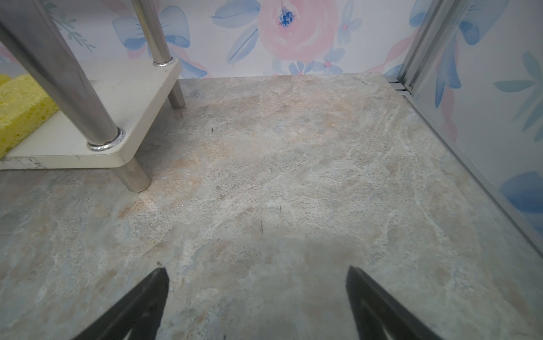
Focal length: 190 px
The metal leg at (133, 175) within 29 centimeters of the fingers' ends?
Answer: yes
